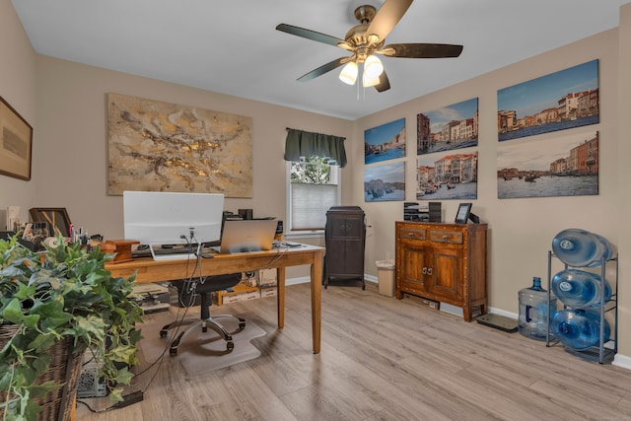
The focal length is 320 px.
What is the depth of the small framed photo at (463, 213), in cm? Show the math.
Edge pixels: (466, 202), (460, 224)
Real span ≈ 23.6 cm
Apparent span = √((466 − 460)² + (224 − 202)²) = 23 px
Depth = focal length × real span ÷ apparent span = 320 × 23.6 ÷ 23 = 328.3 cm
